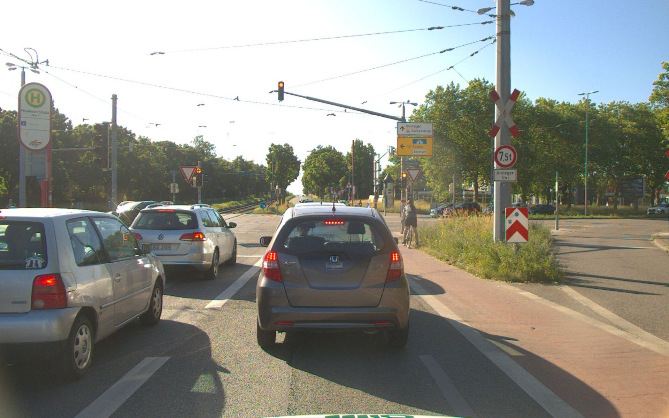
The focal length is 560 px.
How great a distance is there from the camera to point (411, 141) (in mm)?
30065

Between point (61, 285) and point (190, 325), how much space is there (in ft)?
8.60

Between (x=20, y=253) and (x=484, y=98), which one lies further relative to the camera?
(x=484, y=98)

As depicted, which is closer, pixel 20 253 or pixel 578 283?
pixel 20 253

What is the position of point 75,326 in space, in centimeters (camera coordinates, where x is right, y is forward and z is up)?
(-222, 472, -97)

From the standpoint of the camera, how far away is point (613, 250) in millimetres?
20222

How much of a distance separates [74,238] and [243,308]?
321cm

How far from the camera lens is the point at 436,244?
61.7ft

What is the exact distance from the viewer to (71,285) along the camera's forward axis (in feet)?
15.6

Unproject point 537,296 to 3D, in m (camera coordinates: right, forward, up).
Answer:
(3.50, 9.96, -1.53)

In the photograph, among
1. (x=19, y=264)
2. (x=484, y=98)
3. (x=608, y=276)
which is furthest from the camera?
(x=484, y=98)

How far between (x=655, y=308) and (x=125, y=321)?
788cm

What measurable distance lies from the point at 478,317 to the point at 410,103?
58214mm

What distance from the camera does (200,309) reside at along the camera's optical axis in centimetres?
831

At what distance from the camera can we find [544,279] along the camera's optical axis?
11996 mm

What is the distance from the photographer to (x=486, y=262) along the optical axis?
1307cm

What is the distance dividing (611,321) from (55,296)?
6.94 metres

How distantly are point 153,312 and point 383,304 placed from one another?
3.10 meters

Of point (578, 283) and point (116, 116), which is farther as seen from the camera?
point (116, 116)

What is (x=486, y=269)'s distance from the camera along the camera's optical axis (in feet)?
41.8

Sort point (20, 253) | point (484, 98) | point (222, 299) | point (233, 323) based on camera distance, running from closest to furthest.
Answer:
point (20, 253)
point (233, 323)
point (222, 299)
point (484, 98)

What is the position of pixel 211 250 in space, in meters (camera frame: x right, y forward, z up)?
(-2.60, 11.39, -0.88)

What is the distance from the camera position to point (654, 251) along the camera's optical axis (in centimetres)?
1987
